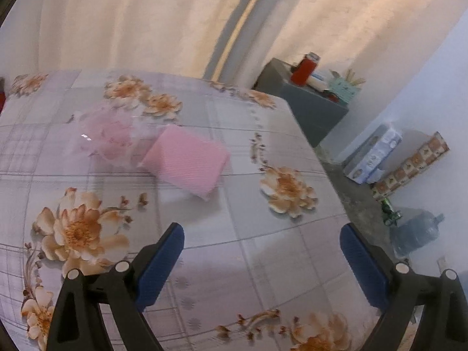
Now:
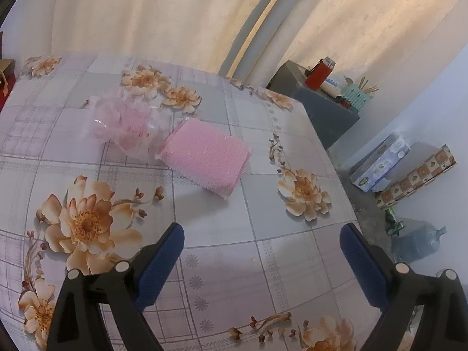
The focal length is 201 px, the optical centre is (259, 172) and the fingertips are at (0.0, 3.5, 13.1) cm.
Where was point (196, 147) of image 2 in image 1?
[176, 152]
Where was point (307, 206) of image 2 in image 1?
[291, 203]
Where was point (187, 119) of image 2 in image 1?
[168, 125]
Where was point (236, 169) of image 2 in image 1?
[217, 171]
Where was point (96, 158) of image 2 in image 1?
[84, 170]
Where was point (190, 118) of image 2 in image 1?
[171, 124]
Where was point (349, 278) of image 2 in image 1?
[339, 273]
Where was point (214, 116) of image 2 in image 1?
[195, 120]
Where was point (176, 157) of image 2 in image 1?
[157, 164]
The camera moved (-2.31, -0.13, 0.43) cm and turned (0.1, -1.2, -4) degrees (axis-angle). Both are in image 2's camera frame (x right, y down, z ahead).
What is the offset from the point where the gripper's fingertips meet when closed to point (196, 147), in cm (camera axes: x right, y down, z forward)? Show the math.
Same point in image 1: (176, 152)
Lens distortion: too large to triangulate
Depth ≈ 27.0 cm
Right of the camera ≈ -8.8 cm
Down from the camera ≈ -3.5 cm
Offset = (right, down, depth) − fingertips = (-8.8, -3.5, 27.0) − (0.0, 3.5, 13.1) = (-8.8, -7.0, 13.9) cm
Is that point where the fingertips would close? no
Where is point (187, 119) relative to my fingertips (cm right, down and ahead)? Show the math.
Same point in image 1: (168, 125)
Lens distortion: too large to triangulate
Depth ≈ 28.6 cm
Right of the camera ≈ -11.0 cm
Down from the camera ≈ -8.1 cm
Offset = (right, down, depth) − fingertips = (-11.0, -8.1, 28.6) − (0.0, 3.5, 13.1) = (-11.0, -11.6, 15.5) cm
Is that point where the fingertips would close? no
